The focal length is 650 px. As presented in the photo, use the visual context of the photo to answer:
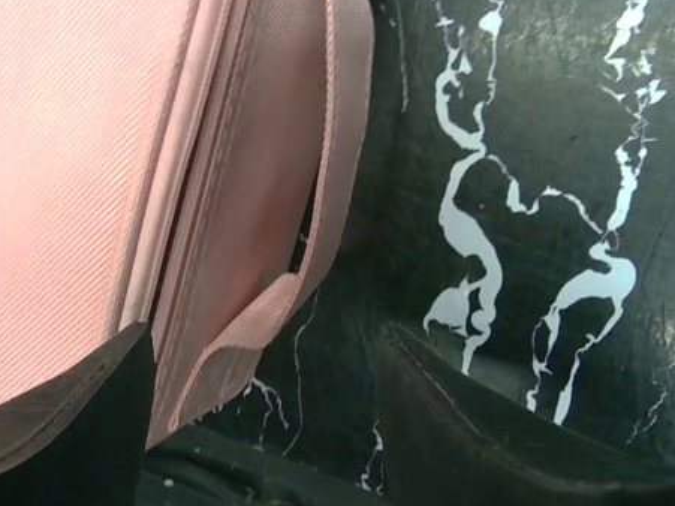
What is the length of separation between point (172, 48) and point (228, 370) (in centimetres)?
12.1

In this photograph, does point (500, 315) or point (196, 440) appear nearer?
point (500, 315)

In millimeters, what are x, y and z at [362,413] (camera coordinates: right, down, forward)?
(9, 62, 253)

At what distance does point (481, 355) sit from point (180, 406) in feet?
0.347

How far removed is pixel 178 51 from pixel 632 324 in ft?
0.537

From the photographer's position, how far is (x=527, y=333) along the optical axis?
228mm

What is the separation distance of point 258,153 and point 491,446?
12.2 centimetres

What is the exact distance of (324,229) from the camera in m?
0.190

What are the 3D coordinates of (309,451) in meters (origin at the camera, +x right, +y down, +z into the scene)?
(-0.012, 0.080, 0.263)

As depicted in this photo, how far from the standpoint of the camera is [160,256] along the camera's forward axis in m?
0.164

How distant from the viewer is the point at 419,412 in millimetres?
105

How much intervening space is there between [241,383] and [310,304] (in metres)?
0.043

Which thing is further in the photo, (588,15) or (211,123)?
(588,15)

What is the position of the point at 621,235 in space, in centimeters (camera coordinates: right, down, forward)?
(8.9, -0.5, 21.5)

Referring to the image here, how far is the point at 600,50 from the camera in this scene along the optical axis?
20.9 cm

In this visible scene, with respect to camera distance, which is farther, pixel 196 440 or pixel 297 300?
pixel 196 440

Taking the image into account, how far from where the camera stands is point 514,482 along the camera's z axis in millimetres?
67

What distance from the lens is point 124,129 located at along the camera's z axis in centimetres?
15.4

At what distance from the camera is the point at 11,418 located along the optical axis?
85 mm

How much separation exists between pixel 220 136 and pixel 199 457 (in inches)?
6.81

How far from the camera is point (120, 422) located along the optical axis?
11.2 centimetres

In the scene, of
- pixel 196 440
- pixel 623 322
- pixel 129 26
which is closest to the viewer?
pixel 129 26

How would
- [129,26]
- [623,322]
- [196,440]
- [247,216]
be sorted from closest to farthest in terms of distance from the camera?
[129,26] < [247,216] < [623,322] < [196,440]
